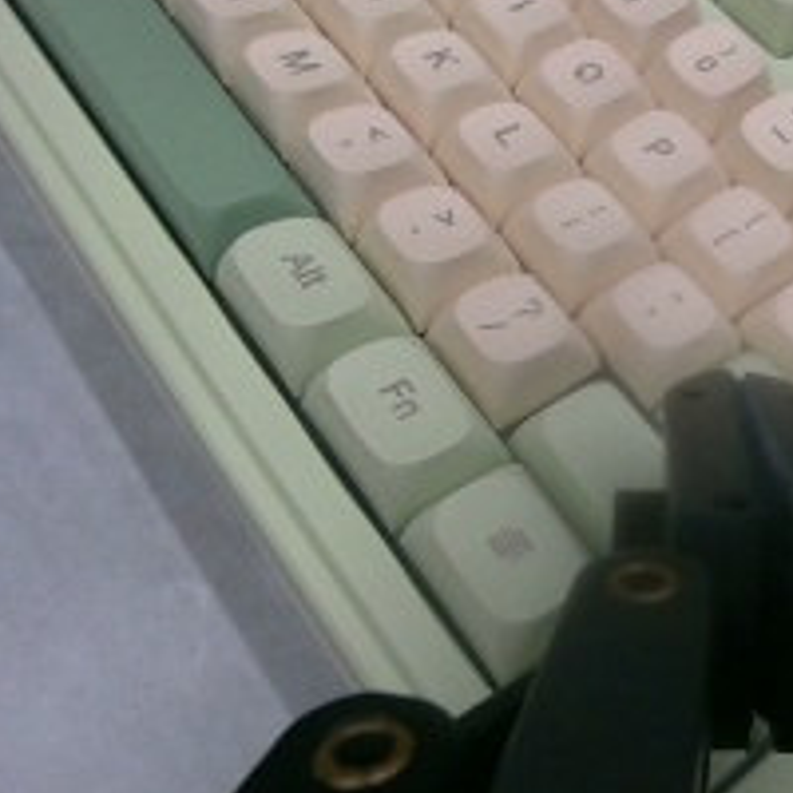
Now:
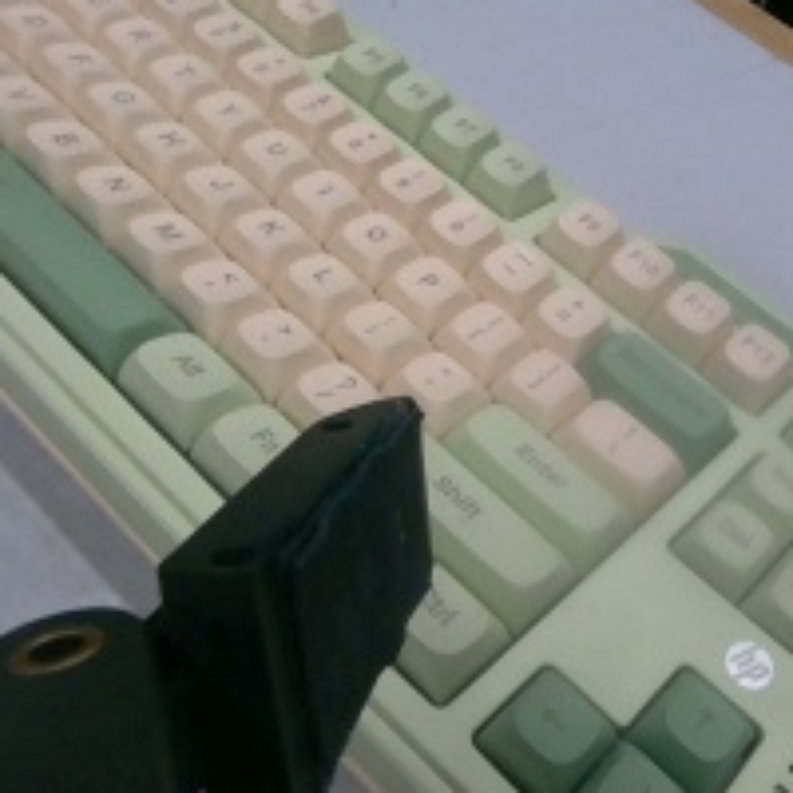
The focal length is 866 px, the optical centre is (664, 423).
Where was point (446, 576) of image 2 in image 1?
hidden
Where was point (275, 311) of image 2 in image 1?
[437, 188]
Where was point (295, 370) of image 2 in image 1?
[455, 284]
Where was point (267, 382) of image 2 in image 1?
[415, 301]
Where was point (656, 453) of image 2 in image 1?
out of view
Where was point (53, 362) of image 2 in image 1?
[135, 251]
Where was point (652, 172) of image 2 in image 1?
out of view
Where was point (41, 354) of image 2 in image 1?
[121, 238]
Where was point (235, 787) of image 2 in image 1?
on the gripper
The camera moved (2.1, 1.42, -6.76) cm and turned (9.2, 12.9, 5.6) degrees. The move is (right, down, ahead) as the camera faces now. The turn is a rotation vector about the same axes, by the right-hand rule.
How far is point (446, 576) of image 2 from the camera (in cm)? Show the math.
Match in image 1: hidden, so can't triangulate
Estimated depth ≈ 15.8 cm
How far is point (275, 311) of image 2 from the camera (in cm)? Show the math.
Match in image 1: (437, 188)
Lens distortion: small
With the camera's turn undone = (437, 188) rotated by (-9.2, -12.9, -5.6) degrees = (205, 352)
Shift in x = 205 - 275 = -70 px
Pixels from centre = 205 - 664 = -459 px
Depth = (focal length · move right - pixels from centre · move ahead) / shift = (866 · 2.1 - (-459) · (-6.76)) / (-70) = (1818.6 - 3102.84) / (-70) = -1284.24 / (-70) = 18.3 cm
